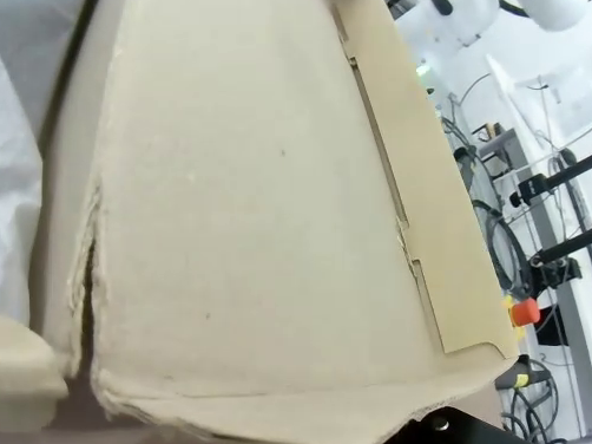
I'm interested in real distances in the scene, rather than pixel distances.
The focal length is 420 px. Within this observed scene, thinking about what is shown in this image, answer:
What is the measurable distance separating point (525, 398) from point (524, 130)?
2.228ft

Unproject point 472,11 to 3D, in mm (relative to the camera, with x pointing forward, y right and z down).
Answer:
(594, 278, -347)

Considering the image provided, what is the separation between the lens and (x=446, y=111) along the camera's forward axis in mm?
818

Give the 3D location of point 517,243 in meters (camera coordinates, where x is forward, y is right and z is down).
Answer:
(0.824, 0.470, 0.041)

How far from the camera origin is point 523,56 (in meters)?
1.268

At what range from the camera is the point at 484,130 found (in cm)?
102.3

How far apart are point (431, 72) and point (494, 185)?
32.7 cm

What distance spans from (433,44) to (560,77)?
0.560 metres

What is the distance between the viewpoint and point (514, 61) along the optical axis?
1.255 metres

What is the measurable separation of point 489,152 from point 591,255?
38.9cm

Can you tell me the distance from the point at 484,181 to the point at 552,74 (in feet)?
1.454

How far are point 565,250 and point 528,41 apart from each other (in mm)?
1019

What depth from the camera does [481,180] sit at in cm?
84.7

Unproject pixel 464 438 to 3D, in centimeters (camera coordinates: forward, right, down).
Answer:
(8.2, 3.8, 4.9)

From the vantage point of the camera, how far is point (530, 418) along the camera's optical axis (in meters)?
0.518

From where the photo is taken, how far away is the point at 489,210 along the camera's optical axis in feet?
2.617

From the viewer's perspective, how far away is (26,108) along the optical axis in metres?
0.138

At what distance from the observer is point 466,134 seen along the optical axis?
3.091ft
